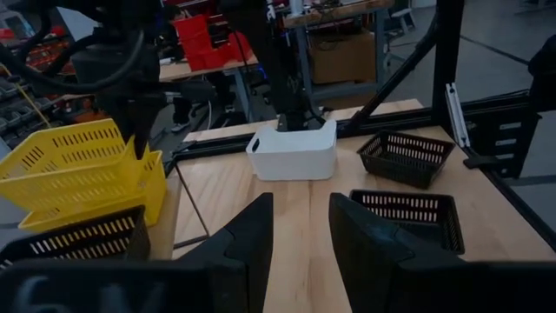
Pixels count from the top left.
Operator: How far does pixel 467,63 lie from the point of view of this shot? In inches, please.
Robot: 127.0 inches.
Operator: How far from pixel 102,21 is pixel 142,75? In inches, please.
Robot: 2.4 inches.
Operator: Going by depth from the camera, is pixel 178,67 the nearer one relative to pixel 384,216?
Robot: No.
